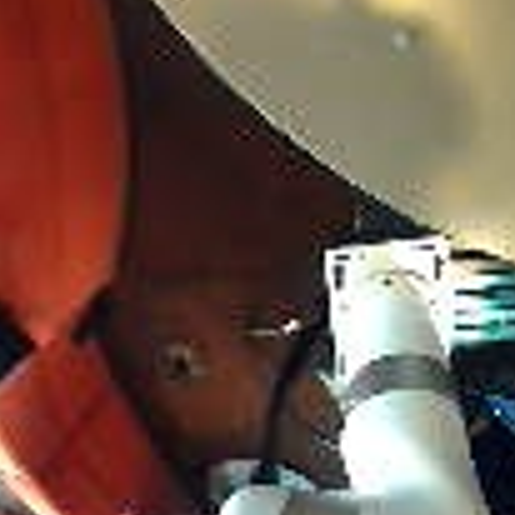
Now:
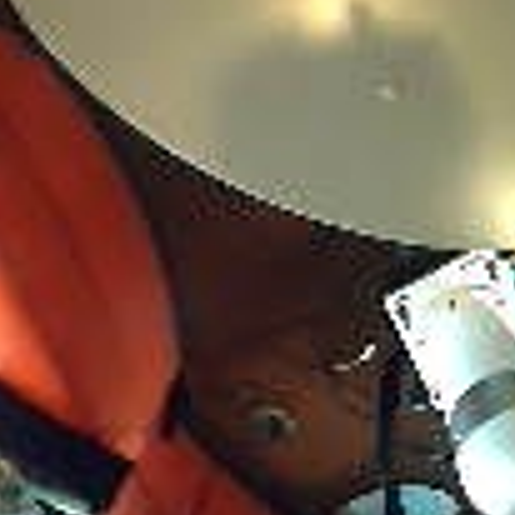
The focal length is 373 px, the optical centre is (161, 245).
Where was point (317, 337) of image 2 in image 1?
[247, 297]
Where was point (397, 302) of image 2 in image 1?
[337, 259]
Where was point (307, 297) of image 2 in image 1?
[254, 253]
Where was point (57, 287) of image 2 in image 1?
[17, 151]
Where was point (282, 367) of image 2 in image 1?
[205, 314]
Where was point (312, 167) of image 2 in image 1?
[300, 80]
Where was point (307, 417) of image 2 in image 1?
[211, 368]
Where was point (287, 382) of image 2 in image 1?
[204, 330]
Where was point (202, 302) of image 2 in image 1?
[154, 224]
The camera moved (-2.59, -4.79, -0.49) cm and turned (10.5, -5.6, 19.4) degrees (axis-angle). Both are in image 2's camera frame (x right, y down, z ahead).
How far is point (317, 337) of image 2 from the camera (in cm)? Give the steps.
Same point in image 1: (247, 297)
Lens distortion: too large to triangulate
Estimated depth ≈ 112.7 cm
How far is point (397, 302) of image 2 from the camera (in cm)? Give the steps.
Same point in image 1: (337, 259)
Lens distortion: too large to triangulate
Estimated depth ≈ 34.2 cm
